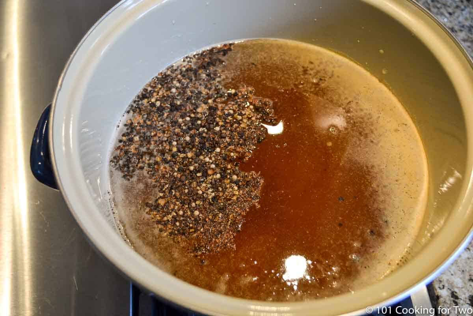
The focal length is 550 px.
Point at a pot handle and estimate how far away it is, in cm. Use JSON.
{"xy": [42, 151], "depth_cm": 37.1}
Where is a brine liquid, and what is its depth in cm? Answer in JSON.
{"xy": [307, 183], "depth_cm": 41.4}
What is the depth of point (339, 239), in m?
0.394
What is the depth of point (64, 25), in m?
0.514
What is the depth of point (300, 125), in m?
0.442
